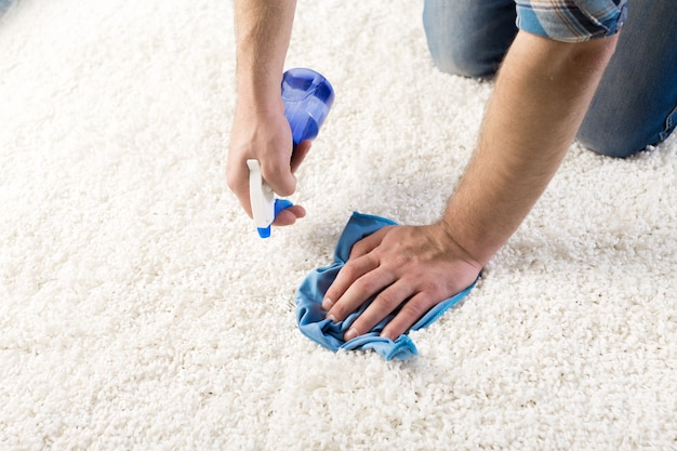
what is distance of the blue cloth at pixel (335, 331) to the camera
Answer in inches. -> around 47.2in
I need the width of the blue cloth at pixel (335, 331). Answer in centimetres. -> around 16.3cm
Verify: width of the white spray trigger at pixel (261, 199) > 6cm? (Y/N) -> N
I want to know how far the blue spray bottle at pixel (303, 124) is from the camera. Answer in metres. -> around 1.243m
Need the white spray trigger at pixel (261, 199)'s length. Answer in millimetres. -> around 88mm
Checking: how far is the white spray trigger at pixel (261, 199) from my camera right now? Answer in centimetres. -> around 117.5cm
